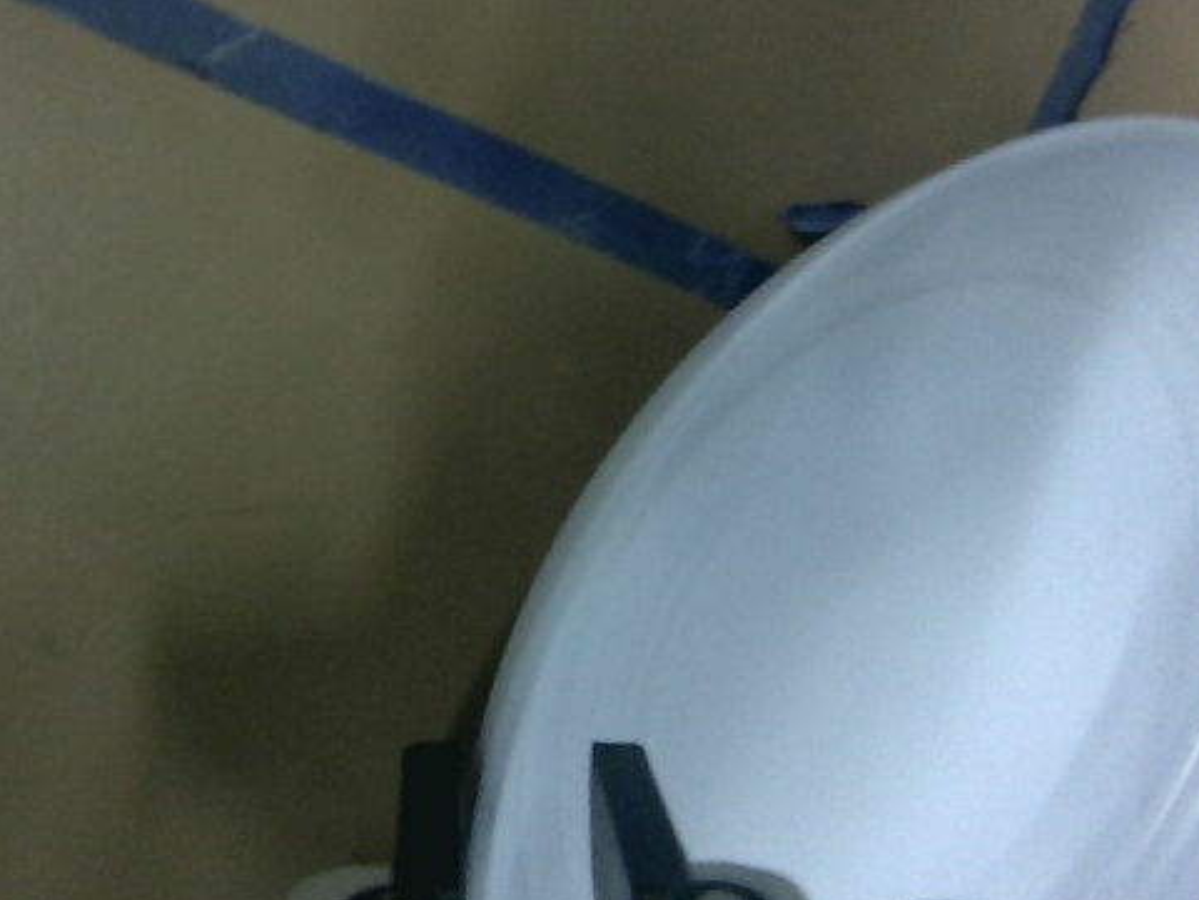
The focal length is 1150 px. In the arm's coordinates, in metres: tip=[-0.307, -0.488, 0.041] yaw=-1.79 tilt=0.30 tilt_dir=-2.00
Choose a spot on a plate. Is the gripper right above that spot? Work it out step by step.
Plate: at (888, 582)
Spot straight below the gripper: (455, 716)
Error right in the image ≈ 0.075 m
Error up in the image ≈ 0.020 m
Image right, in the arm's axes = (cos(yaw), sin(yaw)) = (cos(-1.79), sin(-1.79)) = (-0.217, -0.976)
Image up, in the arm's axes = (-sin(yaw), cos(yaw)) = (0.976, -0.217)
Move = error right × image right + error up × image up = 0.075 × (-0.217, -0.976) + 0.020 × (0.976, -0.217) = (0.003, -0.078) m
Goal = tip + move = (-0.307, -0.488) + (0.003, -0.078) = (-0.304, -0.566) m
Distance to move = √(0.003² + (-0.078)²) = 0.078 m
Lined up (within 0.02 m)? 0.078 ≥ 0.02, so no
